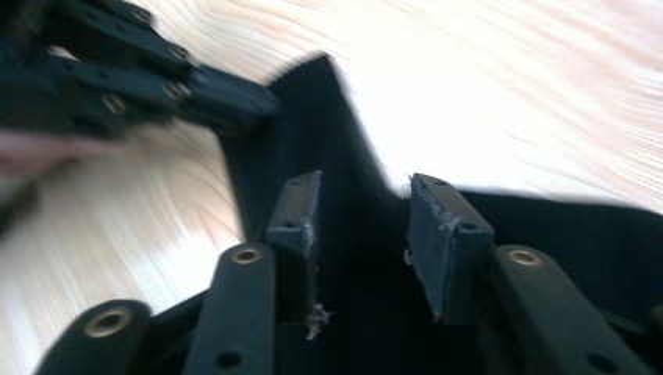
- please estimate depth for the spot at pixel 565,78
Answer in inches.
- Approximately 6.4 inches
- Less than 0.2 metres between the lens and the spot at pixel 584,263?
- Yep
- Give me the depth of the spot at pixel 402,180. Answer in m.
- Approximately 0.159 metres
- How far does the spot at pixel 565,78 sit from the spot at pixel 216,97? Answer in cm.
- Approximately 16.6 centimetres
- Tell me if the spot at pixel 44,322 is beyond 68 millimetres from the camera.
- Yep
